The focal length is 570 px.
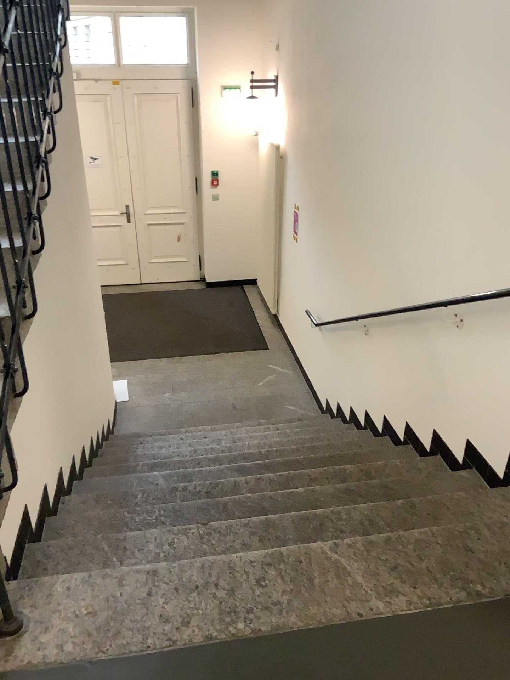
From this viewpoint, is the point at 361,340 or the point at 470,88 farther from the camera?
the point at 361,340

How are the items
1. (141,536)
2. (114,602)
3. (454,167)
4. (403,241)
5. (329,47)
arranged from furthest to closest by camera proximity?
(329,47), (403,241), (454,167), (141,536), (114,602)

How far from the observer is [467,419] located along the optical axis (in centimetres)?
272

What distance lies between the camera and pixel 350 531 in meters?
1.98

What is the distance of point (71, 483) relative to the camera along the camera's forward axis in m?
2.83

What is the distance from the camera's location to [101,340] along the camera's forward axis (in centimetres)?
397

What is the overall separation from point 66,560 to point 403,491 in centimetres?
139

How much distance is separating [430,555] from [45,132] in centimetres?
214

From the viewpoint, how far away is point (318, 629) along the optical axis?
5.15 feet

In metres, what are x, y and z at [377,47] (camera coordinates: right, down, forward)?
(0.76, -1.77, 3.51)

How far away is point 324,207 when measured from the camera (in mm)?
4891

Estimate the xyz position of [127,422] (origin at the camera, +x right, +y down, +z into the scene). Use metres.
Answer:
(-1.07, 0.76, 4.79)

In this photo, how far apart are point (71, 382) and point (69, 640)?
5.09 ft

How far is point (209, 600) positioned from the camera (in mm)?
1651

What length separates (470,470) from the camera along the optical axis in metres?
2.67

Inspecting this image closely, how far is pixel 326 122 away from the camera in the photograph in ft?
15.3

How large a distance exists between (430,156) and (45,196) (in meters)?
1.89

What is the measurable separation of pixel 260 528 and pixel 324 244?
3.29 m

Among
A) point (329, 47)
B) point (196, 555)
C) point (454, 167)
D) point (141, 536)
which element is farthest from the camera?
point (329, 47)

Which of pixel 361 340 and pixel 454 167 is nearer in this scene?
pixel 454 167

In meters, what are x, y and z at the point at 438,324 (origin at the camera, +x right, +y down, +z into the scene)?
(0.98, -0.05, 2.99)

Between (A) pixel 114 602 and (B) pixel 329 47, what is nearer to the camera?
(A) pixel 114 602

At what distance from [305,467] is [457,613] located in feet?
4.82
